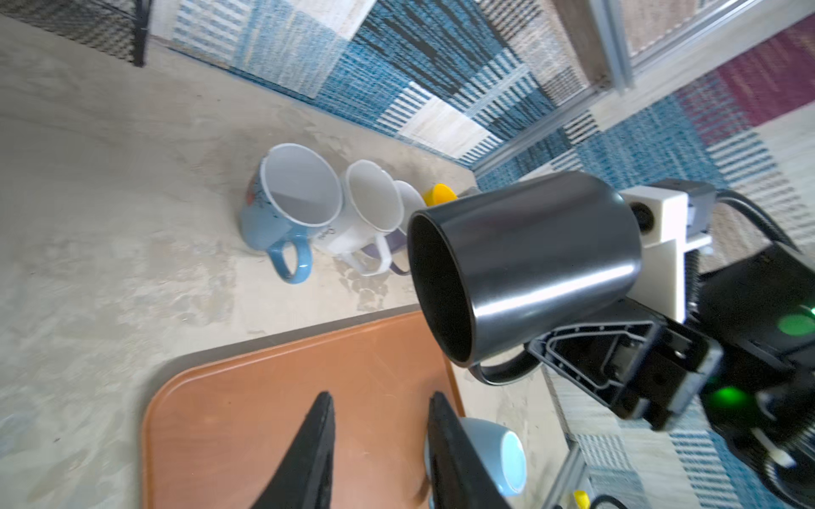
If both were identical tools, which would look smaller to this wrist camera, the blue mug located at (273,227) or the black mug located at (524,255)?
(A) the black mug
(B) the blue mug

(B)

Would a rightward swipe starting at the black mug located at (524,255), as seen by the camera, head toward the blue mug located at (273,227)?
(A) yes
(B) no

(B)

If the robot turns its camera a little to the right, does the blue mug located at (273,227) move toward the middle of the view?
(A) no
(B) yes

(A)

